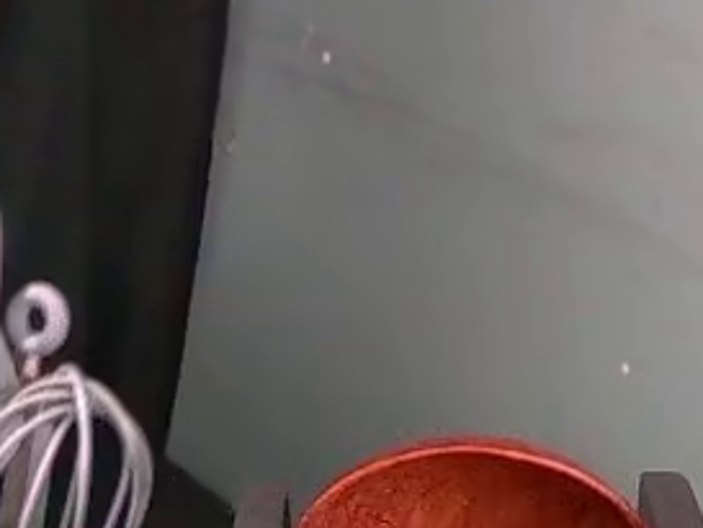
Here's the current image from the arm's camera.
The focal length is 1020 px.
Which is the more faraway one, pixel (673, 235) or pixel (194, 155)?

pixel (194, 155)

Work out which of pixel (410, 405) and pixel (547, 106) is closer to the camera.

pixel (547, 106)

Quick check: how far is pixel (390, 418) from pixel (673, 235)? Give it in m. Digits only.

0.312

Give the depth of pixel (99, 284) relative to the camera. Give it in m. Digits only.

0.970

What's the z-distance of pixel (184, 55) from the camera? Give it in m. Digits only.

0.878

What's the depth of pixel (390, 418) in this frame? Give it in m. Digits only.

0.902

